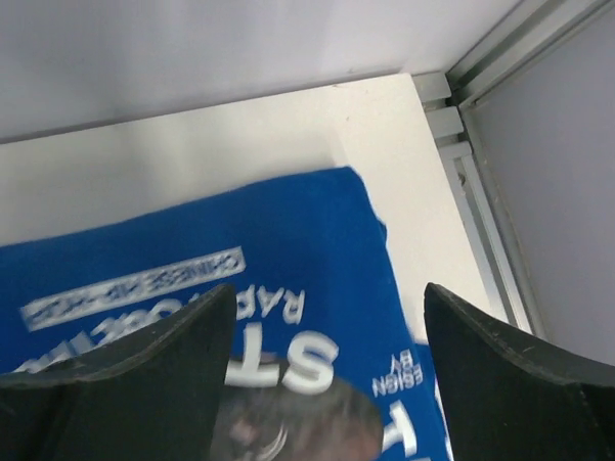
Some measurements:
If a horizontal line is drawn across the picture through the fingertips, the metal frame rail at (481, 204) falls above it.
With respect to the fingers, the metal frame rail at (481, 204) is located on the right.
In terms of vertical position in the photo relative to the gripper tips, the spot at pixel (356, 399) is further down.
